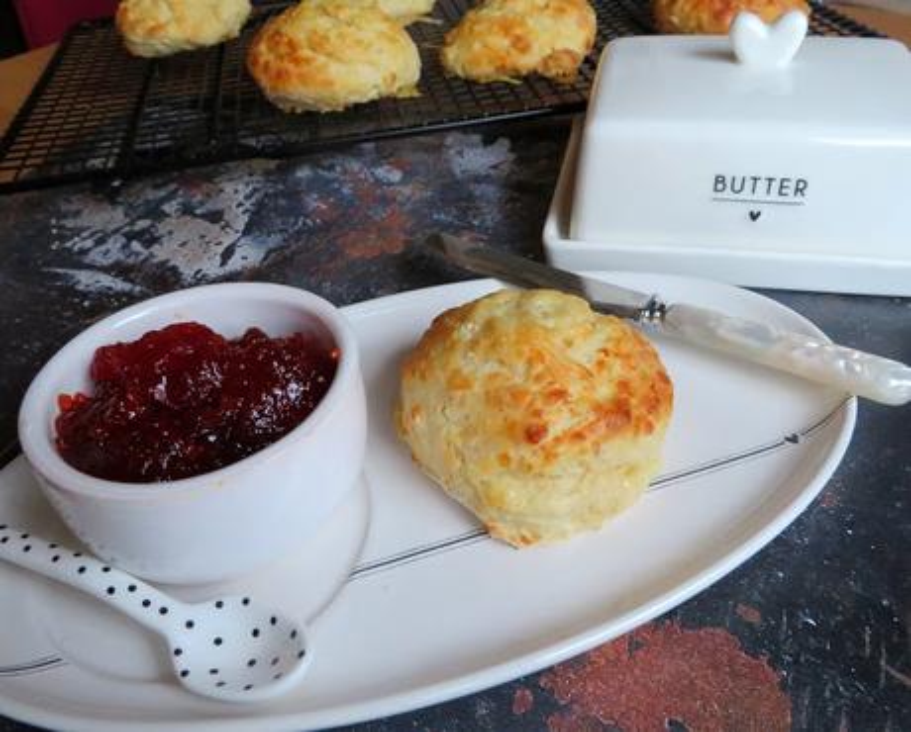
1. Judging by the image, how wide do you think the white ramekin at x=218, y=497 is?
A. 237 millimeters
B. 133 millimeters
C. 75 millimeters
C
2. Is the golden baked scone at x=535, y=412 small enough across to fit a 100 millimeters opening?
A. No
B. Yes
B
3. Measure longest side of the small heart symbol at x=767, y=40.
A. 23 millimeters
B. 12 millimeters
A
